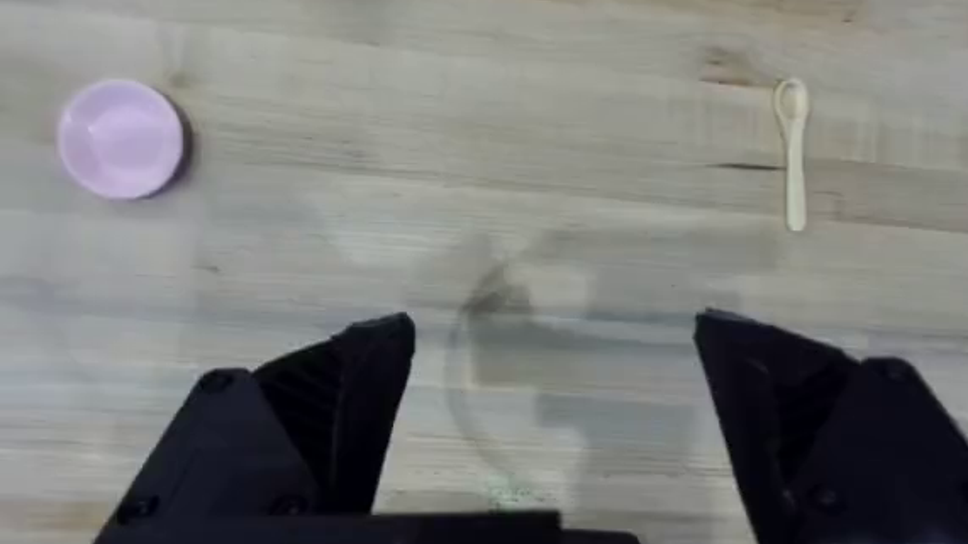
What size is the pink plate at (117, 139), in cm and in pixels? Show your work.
Physical size ≈ 7.9 cm
Edge pixels: (123, 80), (123, 199)
Size in pixels = 199 − 80 = 119 px
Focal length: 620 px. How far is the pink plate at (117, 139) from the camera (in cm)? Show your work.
Depth = focal length × physical size ÷ size in pixels = 620 × 7.9 ÷ 119 = 41.2 cm
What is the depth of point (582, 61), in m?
0.442
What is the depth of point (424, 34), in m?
0.433
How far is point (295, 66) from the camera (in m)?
0.428
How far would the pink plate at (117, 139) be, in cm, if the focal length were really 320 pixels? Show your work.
Depth = focal length × physical size ÷ size in pixels = 320 × 7.9 ÷ 119 = 21.2 cm
